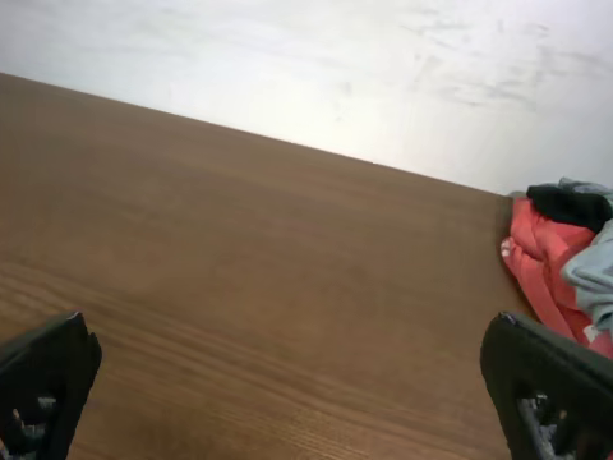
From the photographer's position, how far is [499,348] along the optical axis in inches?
3.62

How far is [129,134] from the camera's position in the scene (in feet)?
1.846

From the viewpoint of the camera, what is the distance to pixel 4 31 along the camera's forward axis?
633 mm

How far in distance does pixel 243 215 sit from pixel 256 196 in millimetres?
43

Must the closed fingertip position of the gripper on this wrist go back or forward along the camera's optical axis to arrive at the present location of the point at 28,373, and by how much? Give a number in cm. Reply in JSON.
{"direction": "back", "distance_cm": 2.4}

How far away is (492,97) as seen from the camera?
53.7 centimetres

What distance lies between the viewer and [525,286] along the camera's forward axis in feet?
1.348

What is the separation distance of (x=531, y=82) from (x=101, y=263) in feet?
1.730

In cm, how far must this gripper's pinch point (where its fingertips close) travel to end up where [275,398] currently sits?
19.6

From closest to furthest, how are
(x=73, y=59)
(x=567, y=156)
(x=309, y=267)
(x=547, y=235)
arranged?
1. (x=309, y=267)
2. (x=547, y=235)
3. (x=567, y=156)
4. (x=73, y=59)

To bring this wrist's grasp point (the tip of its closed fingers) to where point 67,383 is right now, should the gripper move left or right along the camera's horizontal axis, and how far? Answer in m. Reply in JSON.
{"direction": "left", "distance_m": 0.045}

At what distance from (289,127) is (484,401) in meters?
0.445

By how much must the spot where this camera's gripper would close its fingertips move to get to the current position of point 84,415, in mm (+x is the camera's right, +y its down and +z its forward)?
(-128, 77, 146)

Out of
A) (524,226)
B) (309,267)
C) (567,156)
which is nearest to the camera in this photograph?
(309,267)

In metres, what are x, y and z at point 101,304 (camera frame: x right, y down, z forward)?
(-0.158, 0.058, 0.312)

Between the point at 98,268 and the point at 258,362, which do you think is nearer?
the point at 258,362

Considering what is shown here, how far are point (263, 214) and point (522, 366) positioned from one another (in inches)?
15.18

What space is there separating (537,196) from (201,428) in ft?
1.551

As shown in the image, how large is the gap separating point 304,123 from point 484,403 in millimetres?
435

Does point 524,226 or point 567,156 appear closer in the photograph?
point 524,226

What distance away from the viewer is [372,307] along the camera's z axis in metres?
0.364

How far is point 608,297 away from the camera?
33.2 centimetres

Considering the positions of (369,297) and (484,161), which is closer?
(369,297)

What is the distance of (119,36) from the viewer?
0.599 m

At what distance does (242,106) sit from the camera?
2.017ft

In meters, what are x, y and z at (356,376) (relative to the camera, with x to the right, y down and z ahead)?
(0.036, 0.106, 0.301)

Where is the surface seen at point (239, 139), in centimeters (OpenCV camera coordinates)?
(-9.9, -13.2, 60.5)
